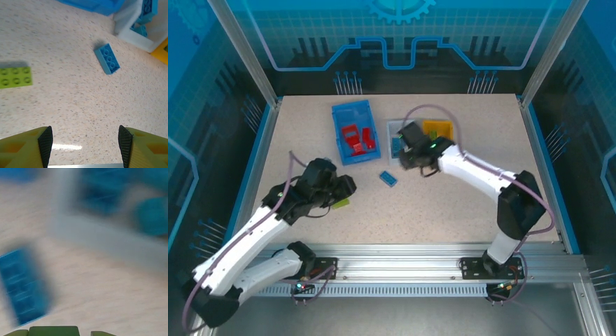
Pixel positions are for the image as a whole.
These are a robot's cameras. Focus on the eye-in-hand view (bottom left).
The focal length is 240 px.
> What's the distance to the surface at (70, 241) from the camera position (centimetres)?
about 23.5 cm
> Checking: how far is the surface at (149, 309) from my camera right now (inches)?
about 9.0 in
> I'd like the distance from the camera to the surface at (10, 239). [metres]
about 0.233 m
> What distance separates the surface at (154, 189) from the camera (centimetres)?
about 23.9 cm
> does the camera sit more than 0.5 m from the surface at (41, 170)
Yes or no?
no
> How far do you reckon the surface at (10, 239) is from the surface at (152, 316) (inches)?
about 6.0 in
